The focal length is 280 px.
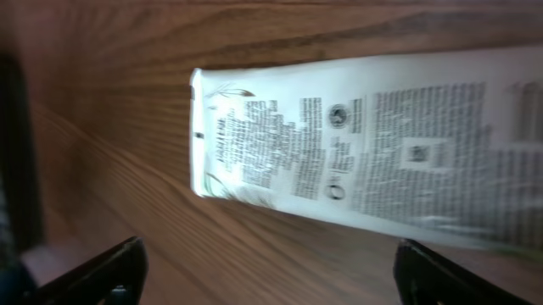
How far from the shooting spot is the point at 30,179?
17.47 inches

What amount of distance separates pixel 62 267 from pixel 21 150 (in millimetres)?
198

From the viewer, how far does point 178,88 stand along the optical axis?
189 mm

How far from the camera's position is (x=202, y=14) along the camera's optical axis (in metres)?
0.164

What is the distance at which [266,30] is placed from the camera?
0.457ft

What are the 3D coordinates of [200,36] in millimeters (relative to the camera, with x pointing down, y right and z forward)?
(-71, -42, 168)

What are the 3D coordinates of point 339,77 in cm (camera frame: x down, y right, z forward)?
(-3.2, 3.0, 11.8)

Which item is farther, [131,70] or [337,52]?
[131,70]

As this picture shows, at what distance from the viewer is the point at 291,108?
133mm

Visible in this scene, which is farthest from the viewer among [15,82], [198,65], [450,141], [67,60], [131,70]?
[15,82]

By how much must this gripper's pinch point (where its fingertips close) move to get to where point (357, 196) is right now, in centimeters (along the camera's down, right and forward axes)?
(-1.5, 3.9, 2.5)

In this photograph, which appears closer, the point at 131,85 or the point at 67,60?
the point at 131,85

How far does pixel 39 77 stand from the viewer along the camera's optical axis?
1.176 ft

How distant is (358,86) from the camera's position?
11.4 cm

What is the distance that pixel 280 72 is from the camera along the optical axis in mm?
136

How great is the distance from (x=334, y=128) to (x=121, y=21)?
19.9 centimetres

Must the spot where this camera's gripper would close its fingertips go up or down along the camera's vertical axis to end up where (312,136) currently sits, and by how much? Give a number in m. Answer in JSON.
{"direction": "up", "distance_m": 0.042}

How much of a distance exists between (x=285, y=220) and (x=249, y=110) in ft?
0.208

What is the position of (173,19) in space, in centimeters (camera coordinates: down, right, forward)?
(-8.7, -6.3, 18.0)

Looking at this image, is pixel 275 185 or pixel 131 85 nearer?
pixel 275 185

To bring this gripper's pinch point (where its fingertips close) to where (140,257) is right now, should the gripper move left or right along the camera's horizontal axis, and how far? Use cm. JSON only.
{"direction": "left", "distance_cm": 4.3}

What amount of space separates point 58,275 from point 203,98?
51.4 centimetres

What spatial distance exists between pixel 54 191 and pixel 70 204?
2.34 inches

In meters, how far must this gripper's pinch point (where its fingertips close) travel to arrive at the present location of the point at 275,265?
0.075

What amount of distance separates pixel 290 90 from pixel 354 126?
0.036 meters

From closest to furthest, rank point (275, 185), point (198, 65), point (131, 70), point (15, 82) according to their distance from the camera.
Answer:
1. point (275, 185)
2. point (198, 65)
3. point (131, 70)
4. point (15, 82)

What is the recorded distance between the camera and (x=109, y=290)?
0.075m
